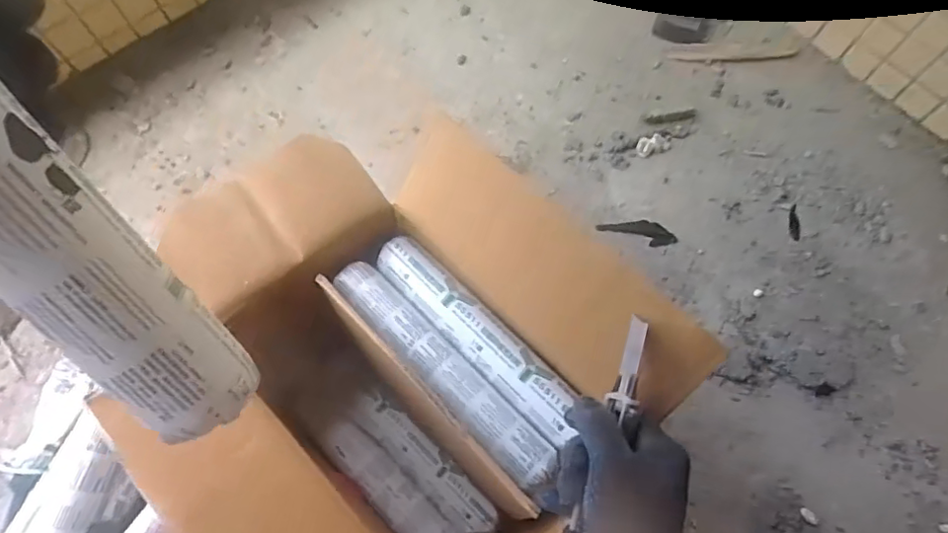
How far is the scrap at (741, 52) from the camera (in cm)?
92.5
